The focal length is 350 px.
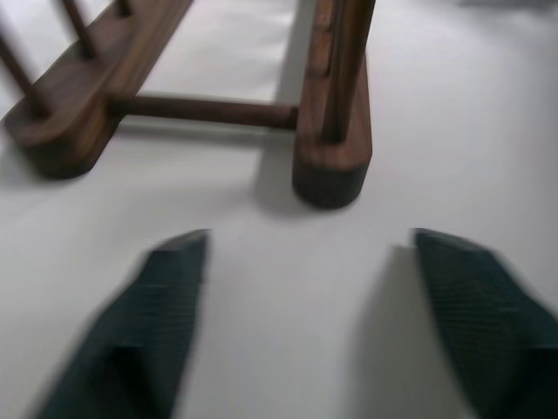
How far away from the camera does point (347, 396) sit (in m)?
0.083

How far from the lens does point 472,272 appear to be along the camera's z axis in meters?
0.075

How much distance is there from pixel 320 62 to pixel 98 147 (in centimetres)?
9.2

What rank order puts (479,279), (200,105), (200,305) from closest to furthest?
(479,279) < (200,305) < (200,105)

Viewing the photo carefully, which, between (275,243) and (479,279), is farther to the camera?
(275,243)

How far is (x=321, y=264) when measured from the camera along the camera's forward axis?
0.343 ft

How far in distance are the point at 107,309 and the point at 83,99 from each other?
0.295ft

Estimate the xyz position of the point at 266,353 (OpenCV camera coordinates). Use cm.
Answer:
(-0.3, 3.6, 8.8)

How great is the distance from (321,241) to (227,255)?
30mm

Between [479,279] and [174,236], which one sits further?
[174,236]

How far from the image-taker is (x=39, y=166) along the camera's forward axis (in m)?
0.118

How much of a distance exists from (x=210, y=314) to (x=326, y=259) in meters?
0.038

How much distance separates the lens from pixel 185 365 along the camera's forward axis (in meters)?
0.082

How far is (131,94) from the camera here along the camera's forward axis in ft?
0.436

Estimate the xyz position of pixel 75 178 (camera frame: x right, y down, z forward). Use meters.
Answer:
(-0.075, -0.012, 0.125)

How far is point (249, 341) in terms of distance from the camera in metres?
0.090

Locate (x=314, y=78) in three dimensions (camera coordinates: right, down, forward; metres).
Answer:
(0.013, -0.050, 0.129)

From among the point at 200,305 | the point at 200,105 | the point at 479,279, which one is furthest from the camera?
the point at 200,105

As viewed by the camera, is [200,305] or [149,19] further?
[149,19]

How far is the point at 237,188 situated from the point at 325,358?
0.063 meters

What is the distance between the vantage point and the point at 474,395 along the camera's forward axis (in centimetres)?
7.3

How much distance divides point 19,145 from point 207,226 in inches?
2.64

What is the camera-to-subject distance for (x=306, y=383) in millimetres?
84
